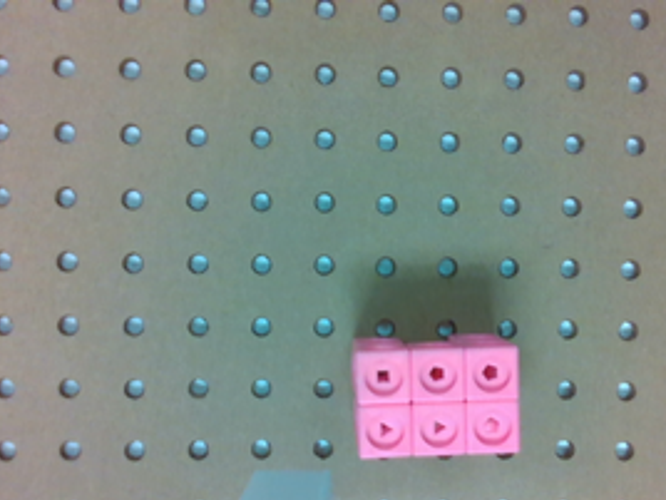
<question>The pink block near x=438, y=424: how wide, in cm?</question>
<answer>around 1.7 cm</answer>
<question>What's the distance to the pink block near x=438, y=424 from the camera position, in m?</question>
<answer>around 0.278 m</answer>
